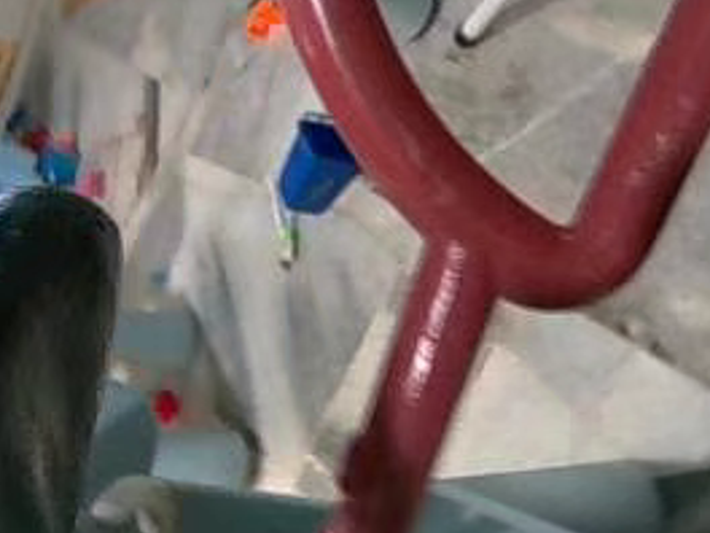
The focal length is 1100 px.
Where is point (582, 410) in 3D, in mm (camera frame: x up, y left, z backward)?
(-134, -211, -1019)

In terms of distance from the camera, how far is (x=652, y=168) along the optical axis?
103 mm

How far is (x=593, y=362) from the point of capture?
3.353 ft

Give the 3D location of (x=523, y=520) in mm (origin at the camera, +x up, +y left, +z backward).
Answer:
(-161, -106, -699)

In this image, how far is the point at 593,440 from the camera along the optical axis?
1.004 m

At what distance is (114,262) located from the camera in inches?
3.82

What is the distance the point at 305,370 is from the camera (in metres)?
1.373

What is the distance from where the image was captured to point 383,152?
0.096m

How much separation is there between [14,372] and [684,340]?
931 mm

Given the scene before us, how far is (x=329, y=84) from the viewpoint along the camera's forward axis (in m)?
0.095

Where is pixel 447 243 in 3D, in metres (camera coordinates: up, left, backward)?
(0.002, -0.008, -0.099)

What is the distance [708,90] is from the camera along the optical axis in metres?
0.104

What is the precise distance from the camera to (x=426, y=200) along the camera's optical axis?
9.7cm
